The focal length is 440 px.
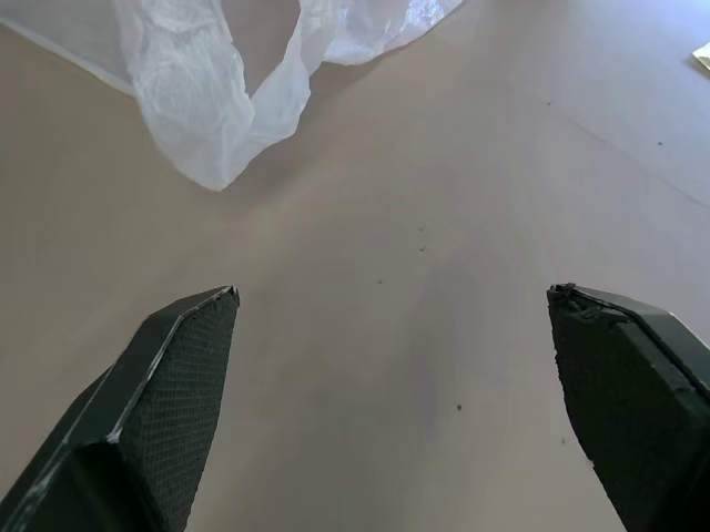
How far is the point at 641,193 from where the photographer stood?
10.09 inches

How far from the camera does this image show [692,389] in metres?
0.061

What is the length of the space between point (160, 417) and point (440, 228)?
0.161m

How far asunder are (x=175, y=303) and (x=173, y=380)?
2.2 centimetres

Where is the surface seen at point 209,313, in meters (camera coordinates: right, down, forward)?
(-0.028, 0.009, 0.087)

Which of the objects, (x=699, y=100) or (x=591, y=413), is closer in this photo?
(x=591, y=413)

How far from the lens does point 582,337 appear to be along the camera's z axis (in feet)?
0.275

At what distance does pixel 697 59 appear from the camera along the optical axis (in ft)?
1.150

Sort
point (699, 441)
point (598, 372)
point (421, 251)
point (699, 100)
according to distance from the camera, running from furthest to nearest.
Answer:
point (699, 100), point (421, 251), point (598, 372), point (699, 441)

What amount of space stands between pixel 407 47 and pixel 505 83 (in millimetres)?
67

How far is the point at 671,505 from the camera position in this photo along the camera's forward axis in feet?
0.204

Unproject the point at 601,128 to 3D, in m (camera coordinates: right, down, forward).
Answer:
(0.163, -0.089, 0.280)

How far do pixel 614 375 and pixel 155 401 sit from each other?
0.243 ft

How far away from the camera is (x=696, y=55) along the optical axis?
0.352 m

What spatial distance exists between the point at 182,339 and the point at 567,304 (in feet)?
0.256

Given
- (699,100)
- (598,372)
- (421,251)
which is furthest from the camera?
(699,100)

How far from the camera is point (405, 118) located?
242mm

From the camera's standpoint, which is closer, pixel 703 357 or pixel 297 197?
pixel 703 357

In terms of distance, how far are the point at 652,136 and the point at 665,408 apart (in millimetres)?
293

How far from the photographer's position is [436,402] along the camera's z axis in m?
0.152

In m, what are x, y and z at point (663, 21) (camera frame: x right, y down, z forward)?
(0.269, -0.210, 0.369)

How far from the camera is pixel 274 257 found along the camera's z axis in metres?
0.177
